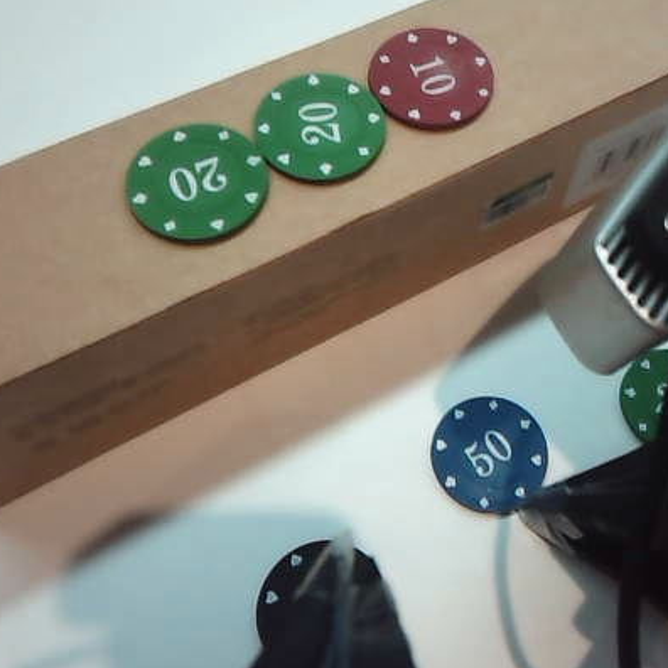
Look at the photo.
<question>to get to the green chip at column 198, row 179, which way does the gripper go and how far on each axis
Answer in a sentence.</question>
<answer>Expressed in the hand's own frame, the displacement to the green chip at column 198, row 179 is 54 millimetres left, 0 millimetres up and 136 millimetres forward.</answer>
